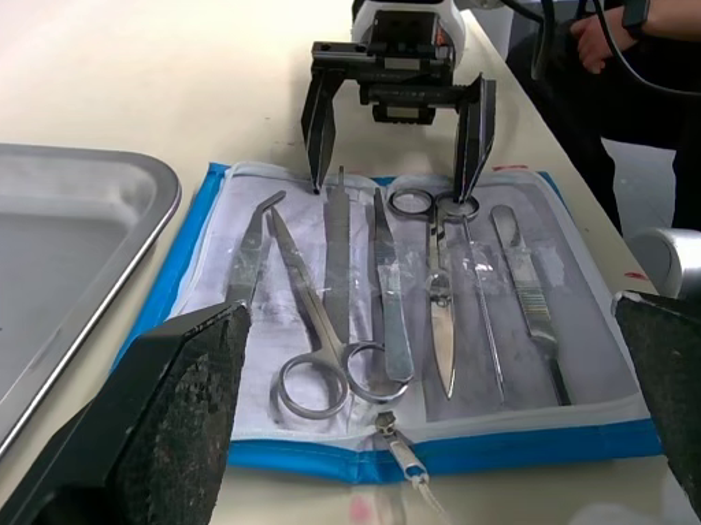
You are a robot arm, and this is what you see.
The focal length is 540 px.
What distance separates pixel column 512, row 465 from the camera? about 0.166 meters
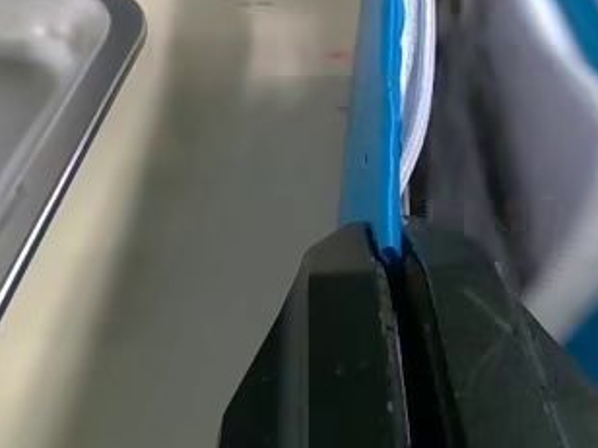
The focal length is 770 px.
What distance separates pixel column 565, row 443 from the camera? about 0.062 meters
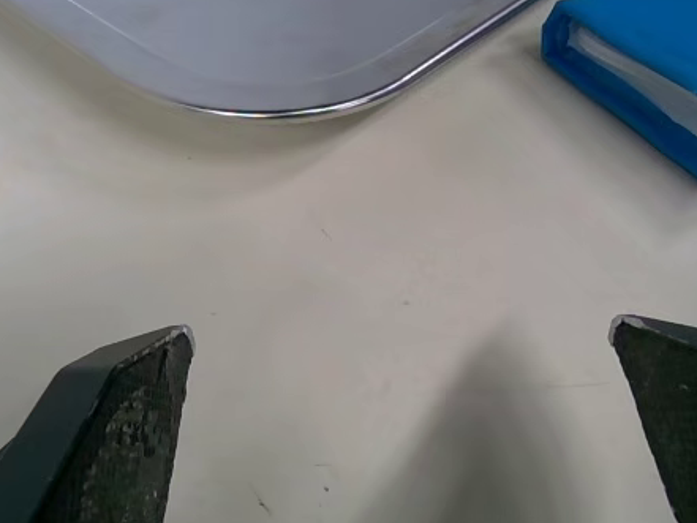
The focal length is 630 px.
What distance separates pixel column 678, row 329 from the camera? about 0.090 meters
